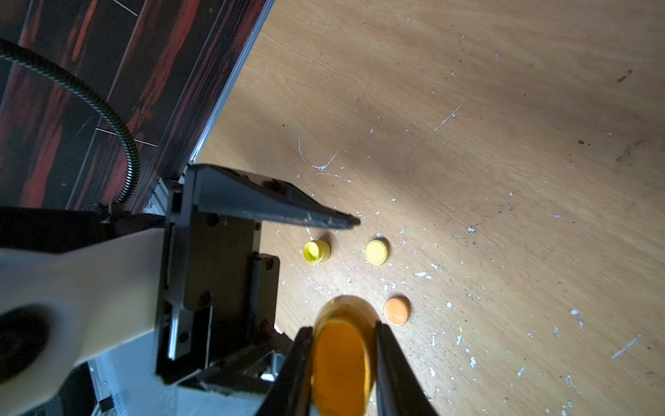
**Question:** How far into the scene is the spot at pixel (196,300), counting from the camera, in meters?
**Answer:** 0.119m

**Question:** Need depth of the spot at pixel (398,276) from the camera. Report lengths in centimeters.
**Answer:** 31.9cm

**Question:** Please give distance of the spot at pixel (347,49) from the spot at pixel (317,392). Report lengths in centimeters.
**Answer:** 43.8cm

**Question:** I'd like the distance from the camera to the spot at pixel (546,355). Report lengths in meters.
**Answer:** 0.242m

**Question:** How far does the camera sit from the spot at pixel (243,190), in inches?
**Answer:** 4.4in

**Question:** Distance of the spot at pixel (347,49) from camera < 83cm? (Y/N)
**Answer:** Y

